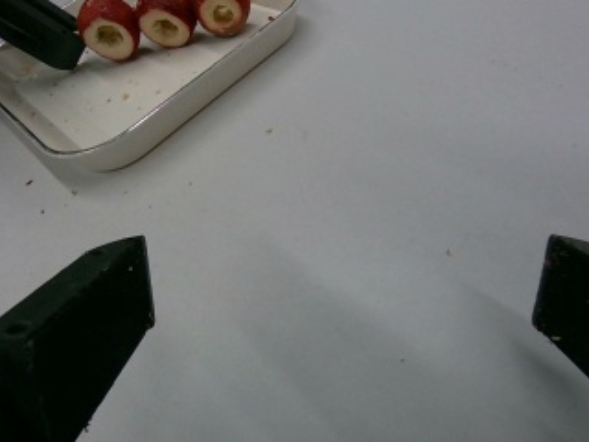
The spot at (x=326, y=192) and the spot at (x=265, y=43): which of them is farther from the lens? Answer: spot at (x=265, y=43)
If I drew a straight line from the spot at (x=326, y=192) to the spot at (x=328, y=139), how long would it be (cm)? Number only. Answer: 2.8
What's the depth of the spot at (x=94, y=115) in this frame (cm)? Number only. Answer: 20.4
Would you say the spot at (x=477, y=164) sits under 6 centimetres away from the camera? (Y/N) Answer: N.
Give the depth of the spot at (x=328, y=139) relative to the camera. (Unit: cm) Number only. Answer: 16.3
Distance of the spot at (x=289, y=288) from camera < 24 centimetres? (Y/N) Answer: Y.
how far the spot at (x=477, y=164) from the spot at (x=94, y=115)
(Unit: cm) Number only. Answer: 18.1
